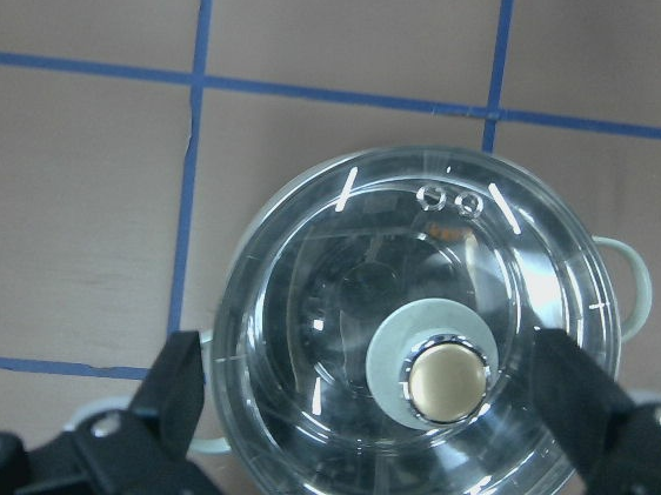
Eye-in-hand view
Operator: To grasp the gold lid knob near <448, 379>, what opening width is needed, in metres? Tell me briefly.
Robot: To fit around the gold lid knob near <448, 379>, the fingers should spread 0.039 metres.
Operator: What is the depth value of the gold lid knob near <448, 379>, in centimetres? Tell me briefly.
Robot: The gold lid knob near <448, 379> lies at roughly 26.2 centimetres from the camera.
